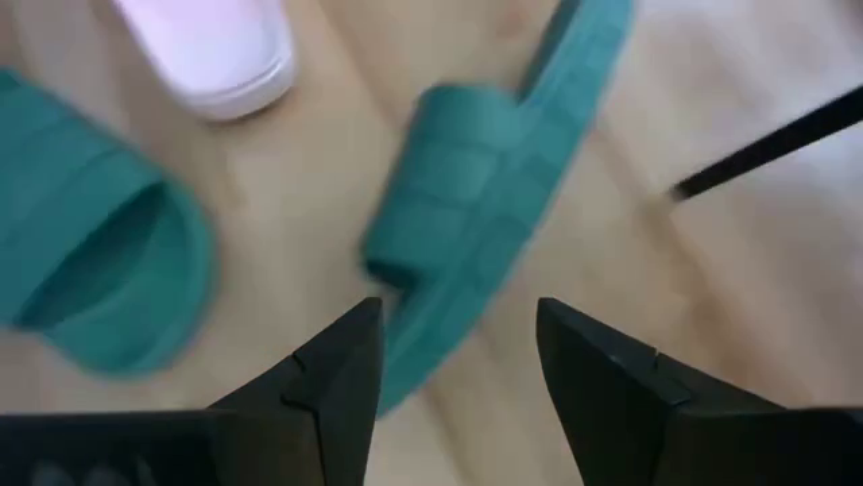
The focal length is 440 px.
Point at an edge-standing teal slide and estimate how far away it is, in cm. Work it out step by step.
Position in the image: (472, 203)
Edges: (399, 156), (538, 223)
Size in pixels = √((538 − 399)² + (223 − 156)²) = 154 px
Real size ≈ 5.8 cm
Depth = focal length × real size ÷ size in pixels = 440 × 5.8 ÷ 154 = 16.6 cm
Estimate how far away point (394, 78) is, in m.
0.28
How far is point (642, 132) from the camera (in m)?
0.27
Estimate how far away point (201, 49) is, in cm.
24.8
